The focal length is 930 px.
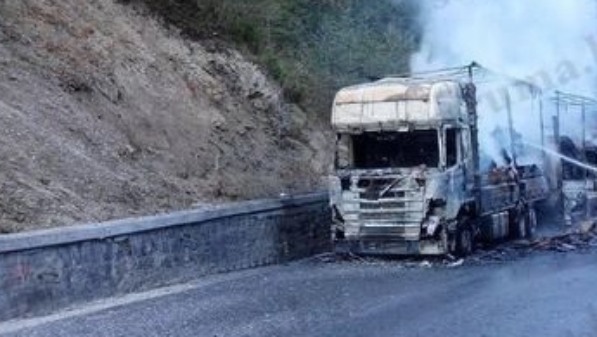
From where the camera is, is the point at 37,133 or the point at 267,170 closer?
the point at 37,133

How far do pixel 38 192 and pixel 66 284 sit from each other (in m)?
2.84

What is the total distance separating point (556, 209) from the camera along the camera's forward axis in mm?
21661

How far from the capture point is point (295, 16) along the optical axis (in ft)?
93.2

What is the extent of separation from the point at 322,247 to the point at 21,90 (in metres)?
6.39

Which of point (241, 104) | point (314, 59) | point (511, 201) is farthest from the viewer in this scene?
point (314, 59)

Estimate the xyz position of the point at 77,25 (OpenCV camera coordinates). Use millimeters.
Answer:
(-4678, -3052, 20199)

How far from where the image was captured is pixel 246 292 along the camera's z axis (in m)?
12.6

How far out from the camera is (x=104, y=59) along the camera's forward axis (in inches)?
781

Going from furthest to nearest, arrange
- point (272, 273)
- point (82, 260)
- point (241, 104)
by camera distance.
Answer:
1. point (241, 104)
2. point (272, 273)
3. point (82, 260)

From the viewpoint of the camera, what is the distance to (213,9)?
23914 millimetres

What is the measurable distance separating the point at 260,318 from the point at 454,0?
16.0 meters

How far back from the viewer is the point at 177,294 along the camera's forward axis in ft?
41.8

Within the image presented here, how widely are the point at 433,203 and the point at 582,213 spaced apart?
8.04 metres

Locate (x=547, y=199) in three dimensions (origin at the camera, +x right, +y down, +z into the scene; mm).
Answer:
(5781, 726, 21143)

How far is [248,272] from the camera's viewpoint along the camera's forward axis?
50.9 feet

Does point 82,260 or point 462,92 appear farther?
point 462,92

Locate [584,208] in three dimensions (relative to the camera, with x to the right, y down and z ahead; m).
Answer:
(7.06, 0.99, 22.45)

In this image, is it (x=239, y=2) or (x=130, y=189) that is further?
(x=239, y=2)

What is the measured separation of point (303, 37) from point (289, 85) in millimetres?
4380

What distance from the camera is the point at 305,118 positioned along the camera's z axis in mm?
24453

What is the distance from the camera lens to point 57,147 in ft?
52.8

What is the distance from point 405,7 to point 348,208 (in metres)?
12.3
